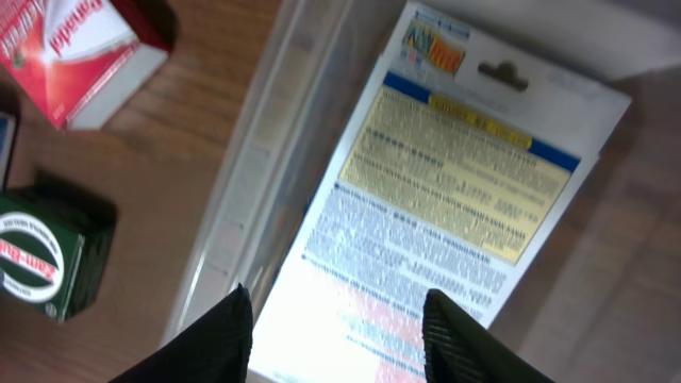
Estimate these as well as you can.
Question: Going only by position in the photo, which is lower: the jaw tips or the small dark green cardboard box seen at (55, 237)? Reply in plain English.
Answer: In the photo, the jaw tips appear lower than the small dark green cardboard box seen at (55, 237).

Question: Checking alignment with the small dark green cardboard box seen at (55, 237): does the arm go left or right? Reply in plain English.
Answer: Pretty sure it's left.

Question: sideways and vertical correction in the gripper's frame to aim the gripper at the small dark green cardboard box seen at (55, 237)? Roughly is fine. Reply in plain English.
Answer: Move 16 centimeters left and 4 centimeters down.

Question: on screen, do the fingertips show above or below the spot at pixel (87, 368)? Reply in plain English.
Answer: The fingertips appear above the spot at pixel (87, 368) in the shot.

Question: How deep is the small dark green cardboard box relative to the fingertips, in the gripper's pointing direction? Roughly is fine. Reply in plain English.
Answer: Looks like 10 centimeters.

